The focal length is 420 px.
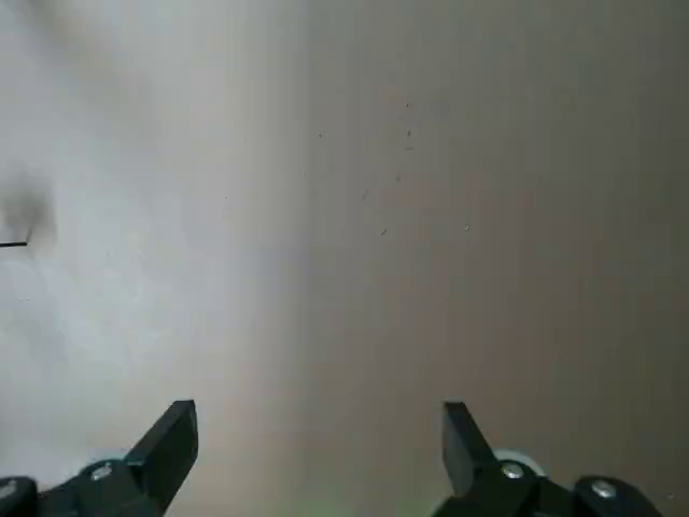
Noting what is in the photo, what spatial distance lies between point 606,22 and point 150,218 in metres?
0.652

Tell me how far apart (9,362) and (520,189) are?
80.2 centimetres

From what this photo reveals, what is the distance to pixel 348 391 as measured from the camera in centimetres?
61.8

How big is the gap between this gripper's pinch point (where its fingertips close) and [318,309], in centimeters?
44.5

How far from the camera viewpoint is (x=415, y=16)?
0.526 m

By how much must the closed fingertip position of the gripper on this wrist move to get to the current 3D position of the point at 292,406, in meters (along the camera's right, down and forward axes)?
(-0.072, 0.166, 0.471)

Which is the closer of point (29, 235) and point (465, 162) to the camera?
point (465, 162)

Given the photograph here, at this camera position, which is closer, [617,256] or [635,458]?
[617,256]

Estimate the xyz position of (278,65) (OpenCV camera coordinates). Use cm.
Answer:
(-8.9, -25.7, 54.6)

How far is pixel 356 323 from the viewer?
59.9 cm

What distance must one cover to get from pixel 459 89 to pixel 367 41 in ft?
0.439

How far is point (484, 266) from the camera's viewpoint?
57.4cm

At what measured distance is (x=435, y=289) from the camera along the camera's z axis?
584 mm

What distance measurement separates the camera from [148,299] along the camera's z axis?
61.1cm

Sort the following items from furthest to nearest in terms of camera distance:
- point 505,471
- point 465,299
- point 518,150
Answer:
point 465,299
point 518,150
point 505,471

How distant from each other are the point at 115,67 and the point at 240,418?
53.0 cm

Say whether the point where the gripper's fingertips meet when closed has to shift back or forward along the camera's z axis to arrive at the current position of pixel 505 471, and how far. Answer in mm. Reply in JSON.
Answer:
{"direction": "back", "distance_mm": 60}

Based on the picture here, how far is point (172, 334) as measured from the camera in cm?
61.8

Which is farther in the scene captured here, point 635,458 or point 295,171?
point 635,458

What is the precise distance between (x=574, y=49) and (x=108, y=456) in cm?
89.5

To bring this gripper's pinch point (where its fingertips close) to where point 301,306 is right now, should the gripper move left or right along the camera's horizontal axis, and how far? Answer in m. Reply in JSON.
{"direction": "left", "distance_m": 0.054}

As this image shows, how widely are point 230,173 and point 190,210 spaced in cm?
7.9

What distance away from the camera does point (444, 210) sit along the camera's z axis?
1.853 ft

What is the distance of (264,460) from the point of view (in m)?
0.645

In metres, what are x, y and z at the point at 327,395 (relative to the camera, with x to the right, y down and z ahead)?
(-0.027, 0.202, 0.621)

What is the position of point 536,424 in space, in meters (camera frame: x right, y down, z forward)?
(0.280, 0.242, 0.608)

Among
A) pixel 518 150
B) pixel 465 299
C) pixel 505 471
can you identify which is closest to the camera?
pixel 505 471
